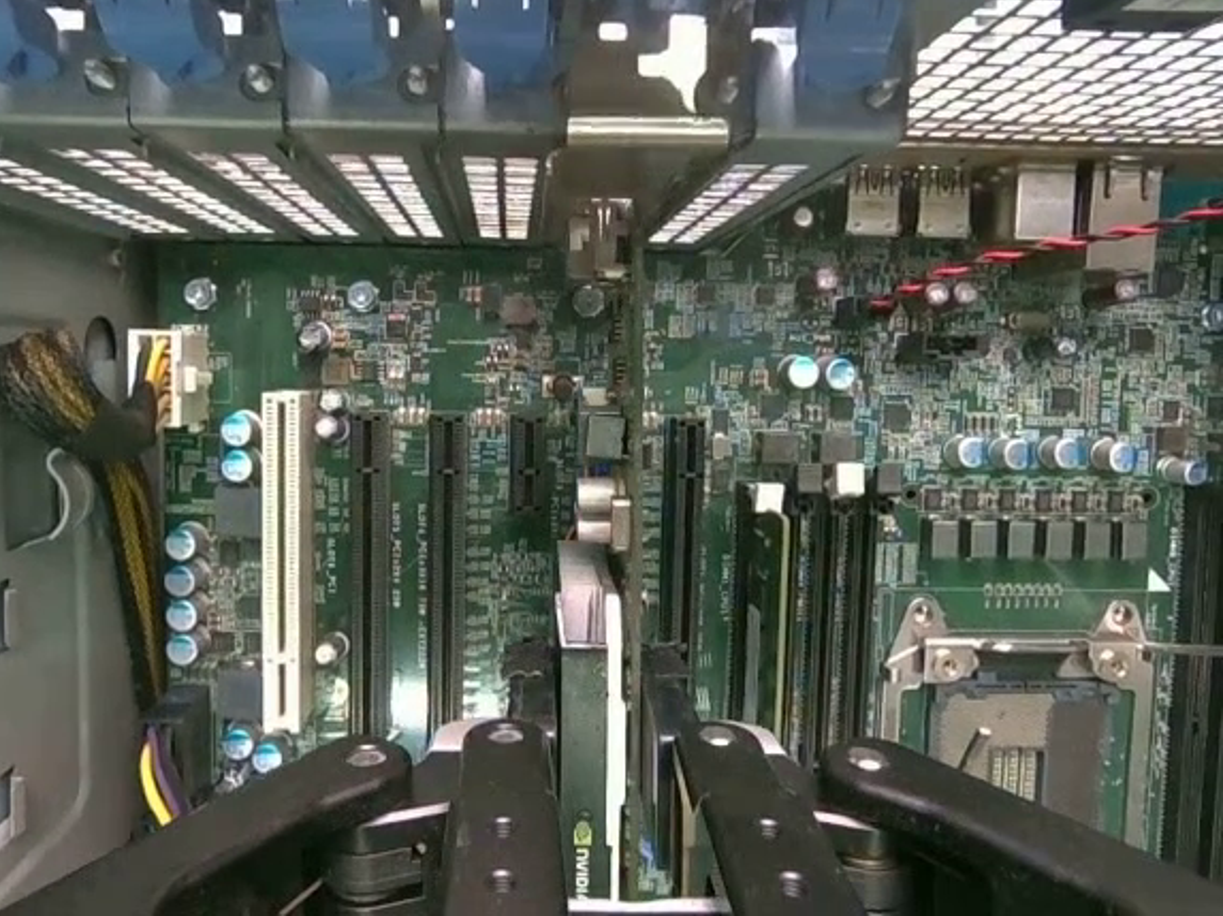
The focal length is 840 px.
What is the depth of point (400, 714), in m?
0.222
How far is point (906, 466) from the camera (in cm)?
22.4
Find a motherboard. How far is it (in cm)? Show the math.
Position in the image: (916, 462)
Edges: (166, 465), (1184, 531)
Size in the image = √((1184 - 166)² + (531 - 465)²) = 1020 px
Actual size ≈ 27.4 cm
Distance = focal length × actual size / size in the image = 840 × 27.4 / 1020 = 22.6 cm
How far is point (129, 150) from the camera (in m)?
0.122
